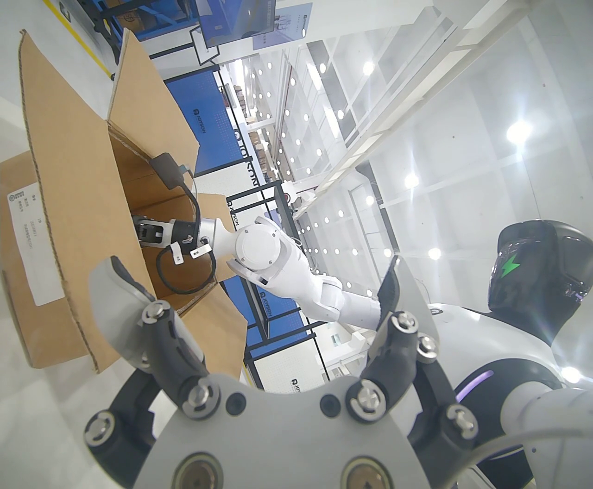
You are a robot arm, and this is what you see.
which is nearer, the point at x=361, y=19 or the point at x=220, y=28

point at x=220, y=28

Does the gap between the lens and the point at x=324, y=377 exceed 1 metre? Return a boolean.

true

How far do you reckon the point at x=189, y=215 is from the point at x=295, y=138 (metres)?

7.61

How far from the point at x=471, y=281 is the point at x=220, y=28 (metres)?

5.59

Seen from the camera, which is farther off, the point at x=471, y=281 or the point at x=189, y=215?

point at x=471, y=281

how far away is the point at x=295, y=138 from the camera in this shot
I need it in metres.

7.23

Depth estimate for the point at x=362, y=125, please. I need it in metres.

5.17

